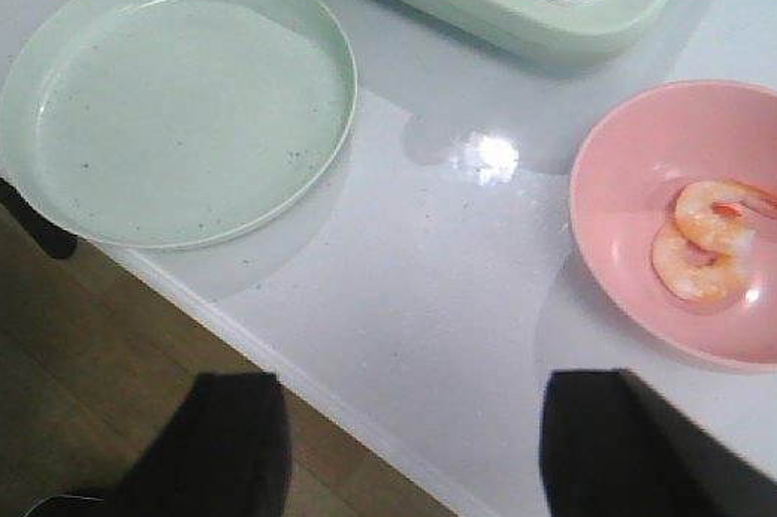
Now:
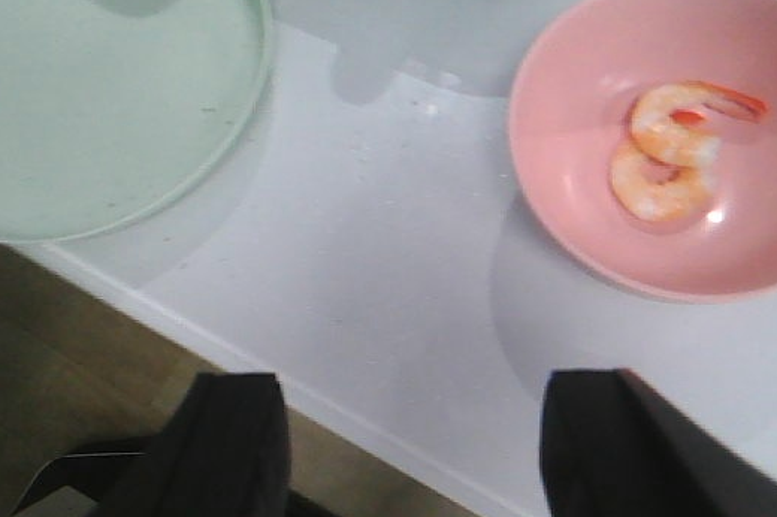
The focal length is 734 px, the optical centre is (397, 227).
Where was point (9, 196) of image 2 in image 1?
[106, 208]
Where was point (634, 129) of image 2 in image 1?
[677, 215]
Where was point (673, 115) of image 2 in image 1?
[713, 207]
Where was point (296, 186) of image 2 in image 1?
[363, 230]
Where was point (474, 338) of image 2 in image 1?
[513, 387]
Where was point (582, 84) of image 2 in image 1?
[633, 169]
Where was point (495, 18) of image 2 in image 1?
[556, 106]
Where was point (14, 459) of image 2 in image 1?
[6, 493]
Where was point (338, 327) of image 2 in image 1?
[388, 362]
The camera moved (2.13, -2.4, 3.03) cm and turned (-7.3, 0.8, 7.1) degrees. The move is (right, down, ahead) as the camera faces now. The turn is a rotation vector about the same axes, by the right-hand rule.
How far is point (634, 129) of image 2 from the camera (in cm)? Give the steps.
Same point in image 1: (677, 215)
Lens distortion: small
With the camera's turn undone = (677, 215) rotated by (7.3, -0.8, -7.1) degrees = (659, 87)
Parallax in y = 87 - 129 = -42 px
Pixels from centre = 87 - 227 = -140 px
Depth = (focal length * move down - pixels from centre * move ahead) / parallax = (734 * (-2.4) - (-140) * 3.03) / (-42) = (-1761.6 - (-424.2)) / (-42) = -1337.4 / (-42) = 31.8 cm
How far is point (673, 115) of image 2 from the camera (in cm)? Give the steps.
Same point in image 1: (713, 207)
Lens distortion: small
With the camera's turn undone = (713, 207) rotated by (7.3, -0.8, -7.1) degrees = (695, 74)
Parallax in y = 74 - 115 = -41 px
Pixels from centre = 74 - 227 = -153 px
Depth = (focal length * move down - pixels from centre * move ahead) / parallax = (734 * (-2.4) - (-153) * 3.03) / (-41) = (-1761.6 - (-463.59)) / (-41) = -1298.01 / (-41) = 31.7 cm
